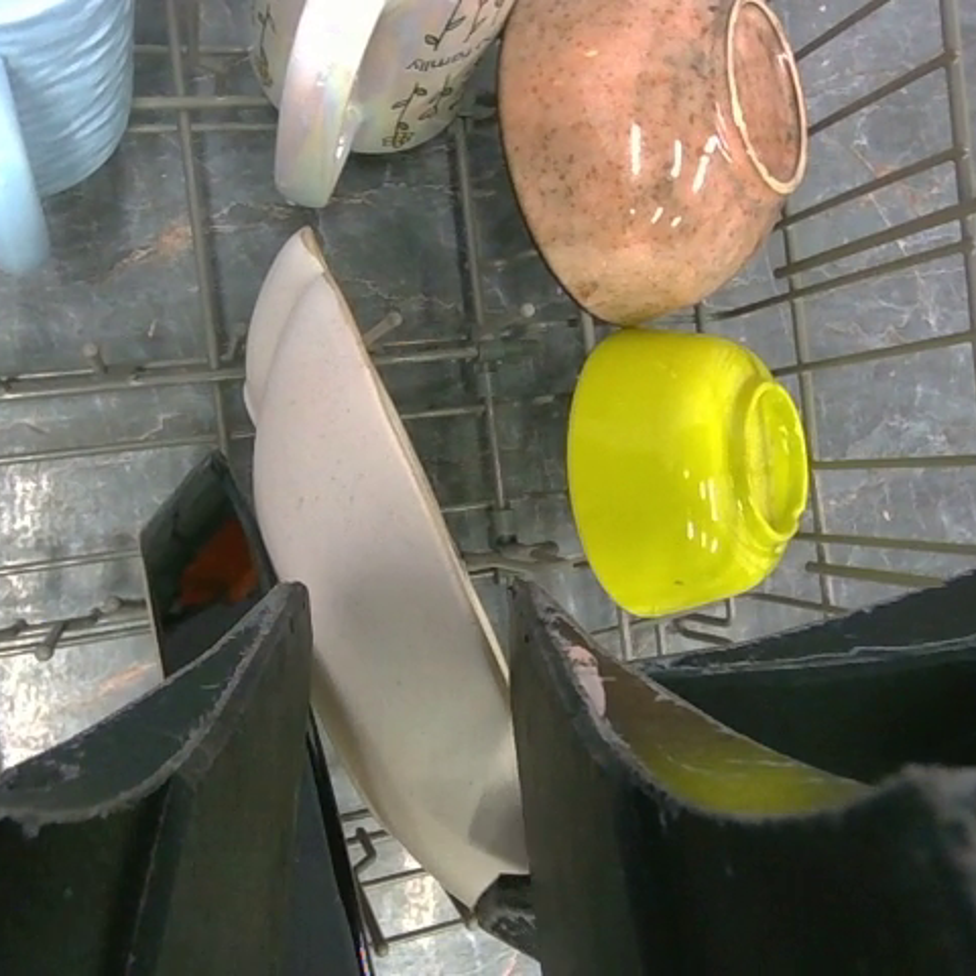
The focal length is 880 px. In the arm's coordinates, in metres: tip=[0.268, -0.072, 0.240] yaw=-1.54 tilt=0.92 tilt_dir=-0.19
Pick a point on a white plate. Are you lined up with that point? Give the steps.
White plate: pixel (413, 712)
Spot straight below the gripper: (378, 588)
Gap right in the image ~ 0.005 m
Gap up in the image ~ -0.023 m
Image right, in the arm's axes = (cos(yaw), sin(yaw)) = (cos(-1.54), sin(-1.54)) = (0.031, -1.000)
Image up, in the arm's axes = (-sin(yaw), cos(yaw)) = (1.000, 0.031)
Move = gap right * image right + gap up * image up = 0.005 * (0.031, -1.000) + (-0.023) * (1.000, 0.031) = (-0.023, -0.006) m
Target = tip + move = (0.268, -0.072) + (-0.023, -0.006) = (0.245, -0.078) m
Length of the move = sqrt((-0.023)**2 + (-0.006)**2) = 0.024 m
Lined up (within 0.02 m)? 0.024 >= 0.02, so no
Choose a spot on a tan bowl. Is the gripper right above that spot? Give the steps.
Tan bowl: pixel (653, 102)
Spot straight below the gripper: (378, 588)
Gap right in the image ~ 0.103 m
Gap up in the image ~ 0.137 m
Image right, in the arm's axes = (cos(yaw), sin(yaw)) = (cos(-1.54), sin(-1.54)) = (0.031, -1.000)
Image up, in the arm's axes = (-sin(yaw), cos(yaw)) = (1.000, 0.031)
Move = gap right * image right + gap up * image up = 0.103 * (0.031, -1.000) + 0.137 * (1.000, 0.031) = (0.140, -0.099) m
Target = tip + move = (0.268, -0.072) + (0.140, -0.099) = (0.408, -0.171) m
Length of the move = sqrt(0.140**2 + (-0.099)**2) = 0.171 m
Lined up (within 0.02 m)? 0.171 >= 0.02, so no
